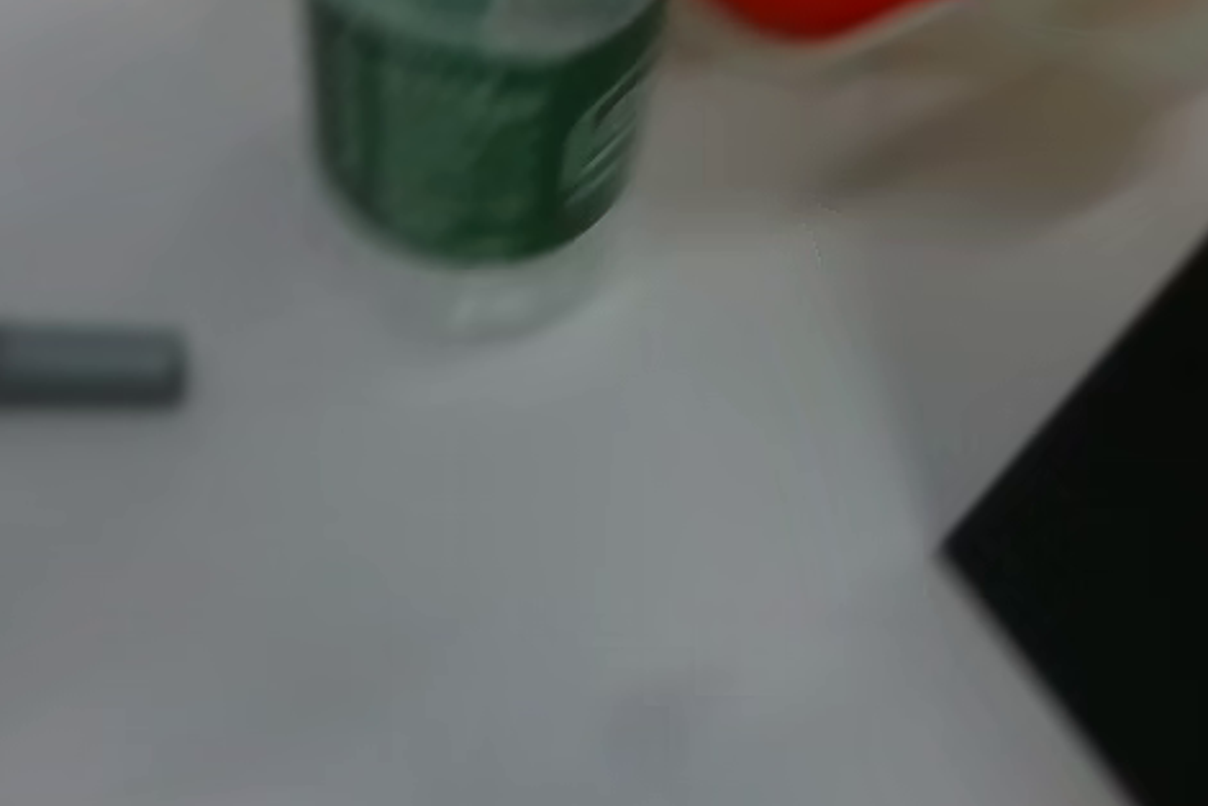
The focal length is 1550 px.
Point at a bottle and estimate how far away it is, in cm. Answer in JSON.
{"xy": [478, 68], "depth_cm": 22.5}
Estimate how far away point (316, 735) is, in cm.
26.9
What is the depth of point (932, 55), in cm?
33.6
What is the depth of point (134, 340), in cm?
28.0
